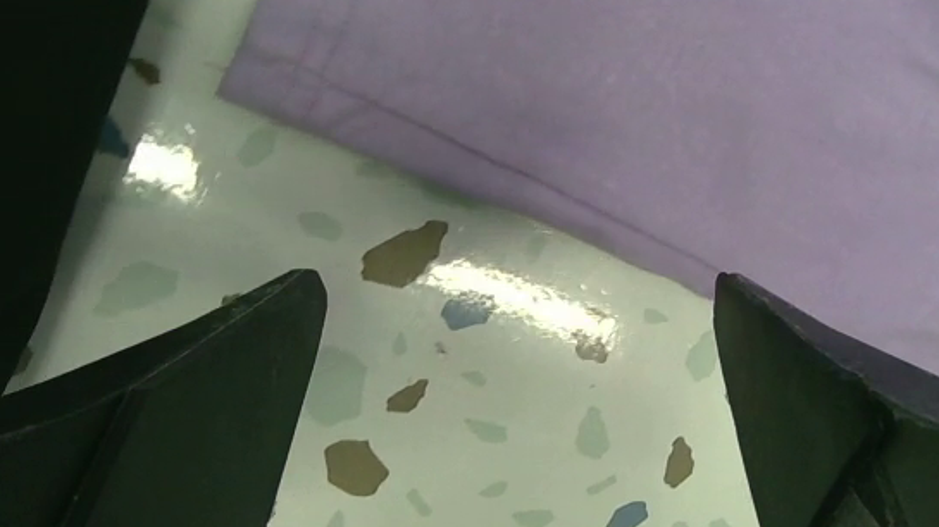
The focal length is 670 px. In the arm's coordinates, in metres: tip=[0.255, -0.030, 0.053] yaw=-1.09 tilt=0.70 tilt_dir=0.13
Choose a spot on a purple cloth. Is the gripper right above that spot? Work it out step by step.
Purple cloth: pixel (733, 14)
Where the gripper would land: (478, 231)
Error right in the picture ≈ 0.078 m
Error up in the picture ≈ 0.062 m
Picture right, in the arm's axes = (cos(yaw), sin(yaw)) = (cos(-1.09), sin(-1.09)) = (0.462, -0.887)
Picture up, in the arm's axes = (-sin(yaw), cos(yaw)) = (0.887, 0.462)
Move = error right · picture right + error up · picture up = 0.078 · (0.462, -0.887) + 0.062 · (0.887, 0.462) = (0.091, -0.041) m
Target = tip + move = (0.255, -0.030) + (0.091, -0.041) = (0.346, -0.071) m
Length of the move = √(0.091² + (-0.041)²) = 0.100 m
Lined up (within 0.02 m)? 0.100 ≥ 0.02, so no
